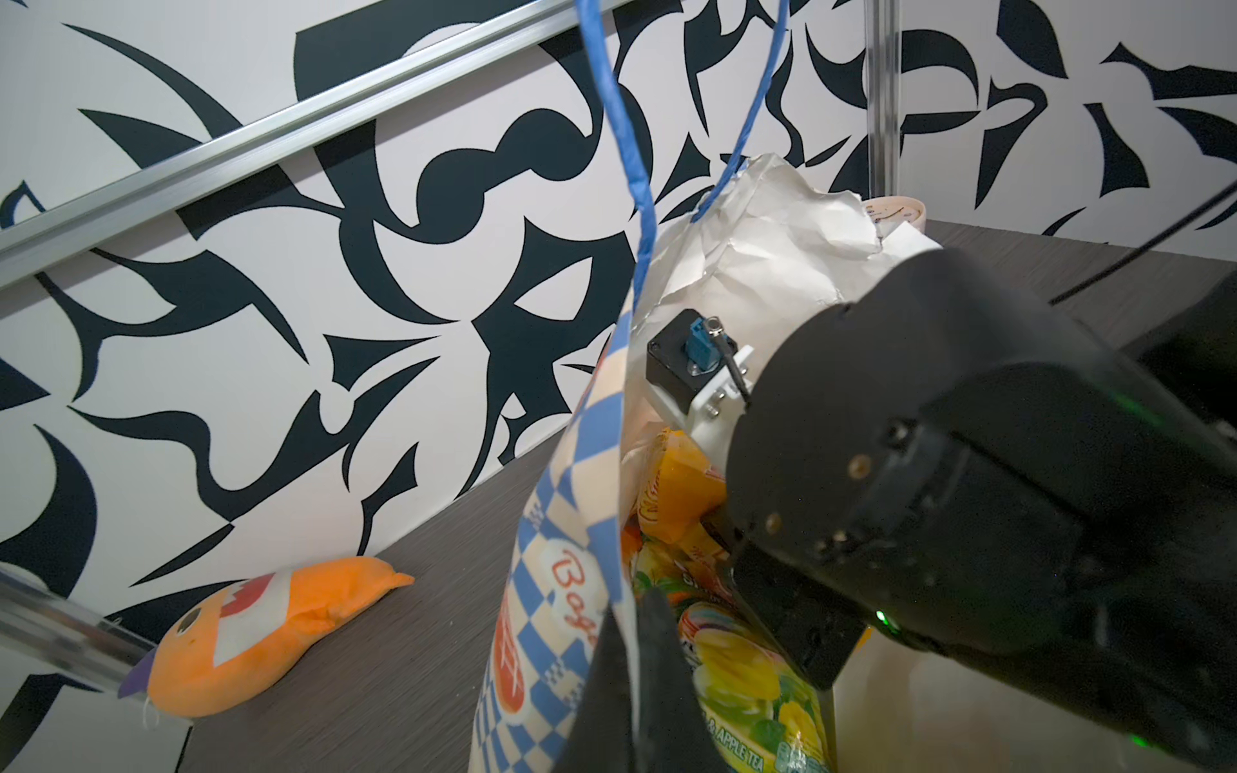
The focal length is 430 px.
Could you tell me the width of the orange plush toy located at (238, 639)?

9.6 cm

